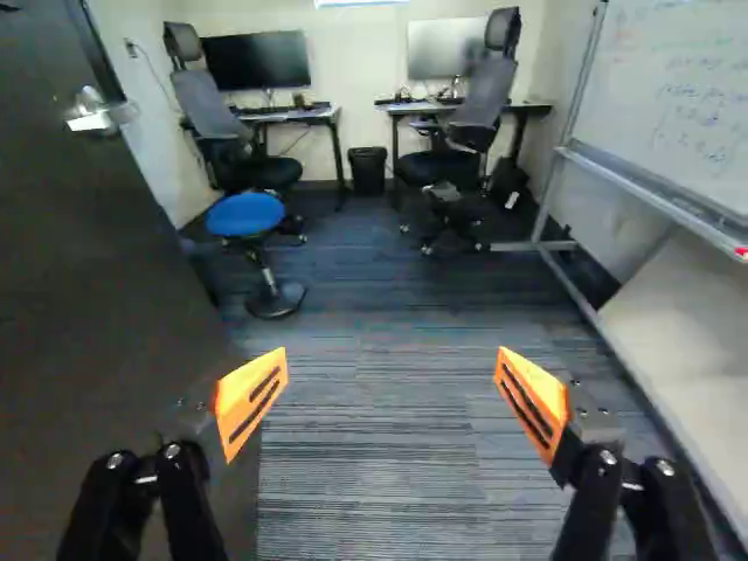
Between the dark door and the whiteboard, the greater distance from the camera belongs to the whiteboard.
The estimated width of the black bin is 31.9 cm.
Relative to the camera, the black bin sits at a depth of 269.1 cm.
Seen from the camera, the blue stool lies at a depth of 118.6 cm.
